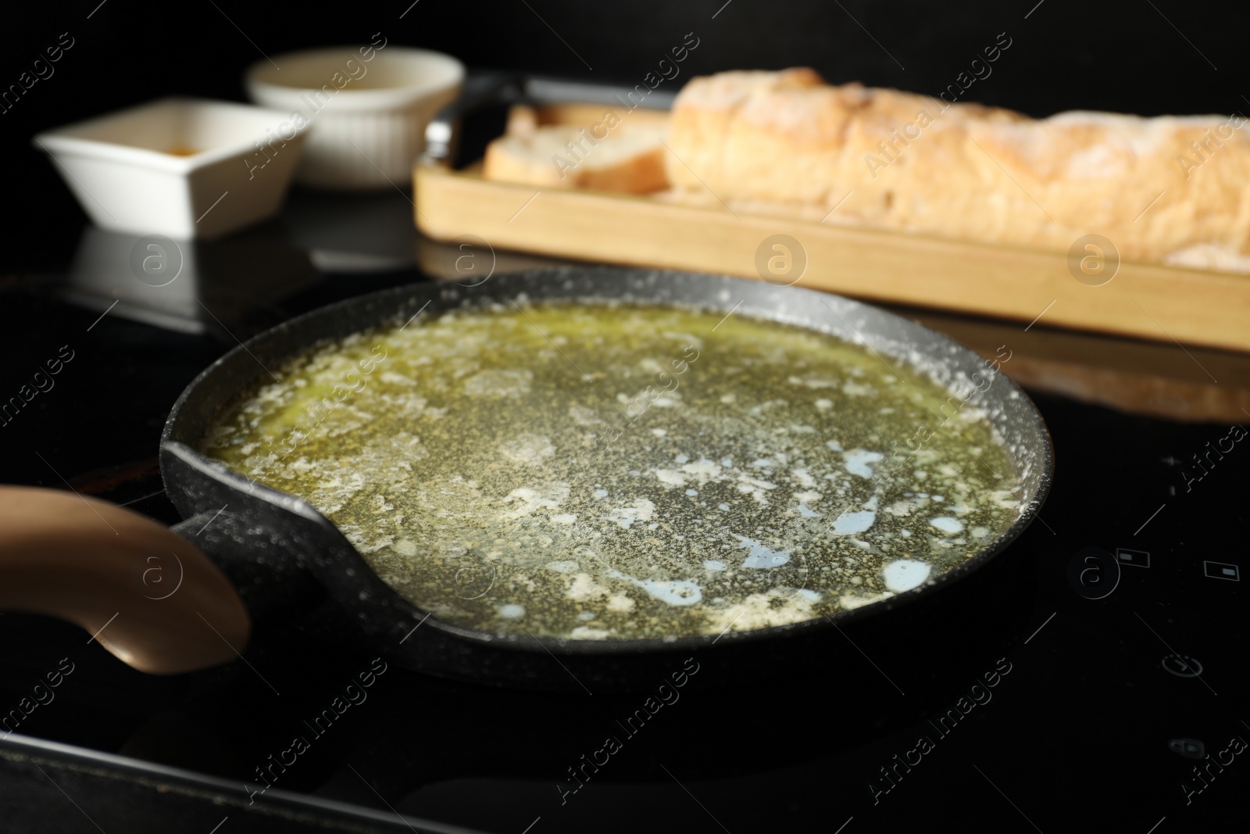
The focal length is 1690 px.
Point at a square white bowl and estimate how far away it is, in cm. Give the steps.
Location: (187, 177)
Edges: (56, 168), (297, 160)
Apparent span = sqrt((297 - 56)**2 + (168 - 160)**2) = 241 px
True span ~ 9.2 cm
Distance = focal length * true span / apparent span = 1690 * 9.2 / 241 = 64.5 cm
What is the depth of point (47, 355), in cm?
55.8
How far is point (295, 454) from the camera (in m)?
0.475
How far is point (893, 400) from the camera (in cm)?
51.6
